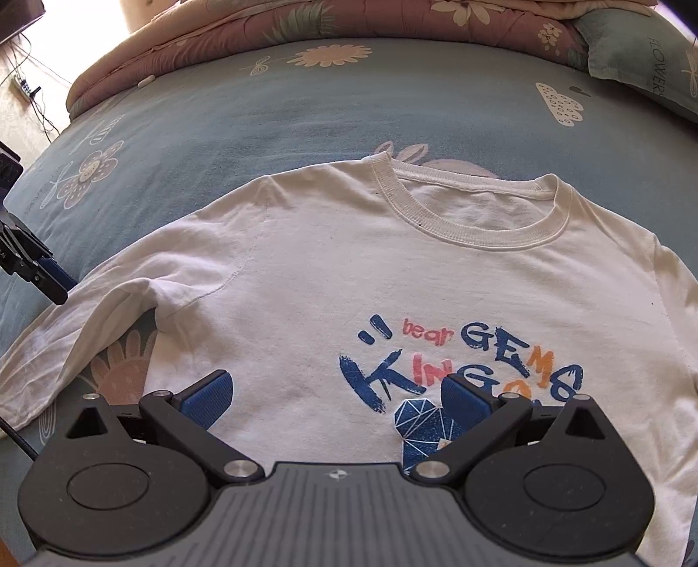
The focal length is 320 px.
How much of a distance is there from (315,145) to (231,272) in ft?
0.553

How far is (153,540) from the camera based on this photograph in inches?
1.33

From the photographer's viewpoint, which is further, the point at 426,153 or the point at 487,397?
the point at 426,153

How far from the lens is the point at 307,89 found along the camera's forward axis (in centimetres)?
39.5

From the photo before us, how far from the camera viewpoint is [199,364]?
20.6 centimetres

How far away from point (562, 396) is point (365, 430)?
0.394ft

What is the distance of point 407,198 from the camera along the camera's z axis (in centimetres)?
24.6

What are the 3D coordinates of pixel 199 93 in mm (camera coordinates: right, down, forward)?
(-259, -387, 480)

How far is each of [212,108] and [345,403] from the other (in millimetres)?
475

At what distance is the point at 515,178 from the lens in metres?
0.246

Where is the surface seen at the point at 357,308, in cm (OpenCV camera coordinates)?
(1.2, 0.6, 20.9)

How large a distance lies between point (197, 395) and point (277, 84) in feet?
1.613

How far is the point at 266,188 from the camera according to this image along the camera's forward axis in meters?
0.276

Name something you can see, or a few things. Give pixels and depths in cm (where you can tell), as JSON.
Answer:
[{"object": "power strip", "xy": [24, 85]}, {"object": "blue bed sheet", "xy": [261, 114], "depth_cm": 37.4}, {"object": "pink floral quilt", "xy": [305, 26], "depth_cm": 52.5}, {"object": "teal pillow", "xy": [645, 52]}, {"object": "white long-sleeved shirt", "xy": [349, 271], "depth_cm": 22.5}]

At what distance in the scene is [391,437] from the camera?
0.165 metres

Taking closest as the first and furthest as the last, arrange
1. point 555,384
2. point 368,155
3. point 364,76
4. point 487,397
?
point 487,397 → point 555,384 → point 368,155 → point 364,76

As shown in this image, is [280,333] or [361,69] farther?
[361,69]

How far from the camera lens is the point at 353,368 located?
7.46 inches
